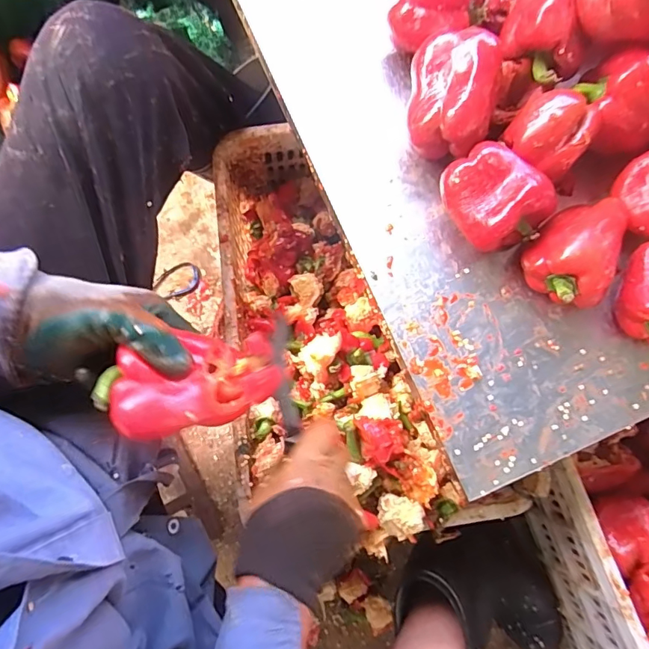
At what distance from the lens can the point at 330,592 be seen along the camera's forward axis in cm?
74.9

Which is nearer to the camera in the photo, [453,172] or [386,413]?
[453,172]

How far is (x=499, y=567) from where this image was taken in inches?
25.84

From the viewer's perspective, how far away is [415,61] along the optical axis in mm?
457

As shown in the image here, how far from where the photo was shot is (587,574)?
60.1 cm

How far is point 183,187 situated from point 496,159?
624 millimetres

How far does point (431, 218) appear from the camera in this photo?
0.491 metres

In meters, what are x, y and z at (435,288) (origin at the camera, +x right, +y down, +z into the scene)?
(0.113, -0.036, 0.476)

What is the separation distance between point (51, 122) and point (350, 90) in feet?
0.982

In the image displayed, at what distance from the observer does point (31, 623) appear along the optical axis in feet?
0.798

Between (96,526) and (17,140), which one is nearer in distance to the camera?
(96,526)

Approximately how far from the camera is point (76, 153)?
15.41 inches

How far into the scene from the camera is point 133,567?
1.258 ft

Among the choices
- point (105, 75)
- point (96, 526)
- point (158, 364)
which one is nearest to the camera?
point (96, 526)

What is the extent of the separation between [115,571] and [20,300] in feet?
0.644

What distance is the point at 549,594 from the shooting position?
0.696m

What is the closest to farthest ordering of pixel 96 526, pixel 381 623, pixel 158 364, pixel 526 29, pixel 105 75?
1. pixel 96 526
2. pixel 158 364
3. pixel 105 75
4. pixel 526 29
5. pixel 381 623

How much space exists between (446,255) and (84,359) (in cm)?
35.0

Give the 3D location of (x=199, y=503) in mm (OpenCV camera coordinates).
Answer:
(-206, 295, 770)

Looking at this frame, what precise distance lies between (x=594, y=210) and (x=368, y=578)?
639 millimetres

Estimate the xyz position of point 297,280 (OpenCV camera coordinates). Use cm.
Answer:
(-3.8, -6.0, 64.3)

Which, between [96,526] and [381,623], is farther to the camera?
[381,623]

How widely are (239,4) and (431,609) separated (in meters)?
0.758
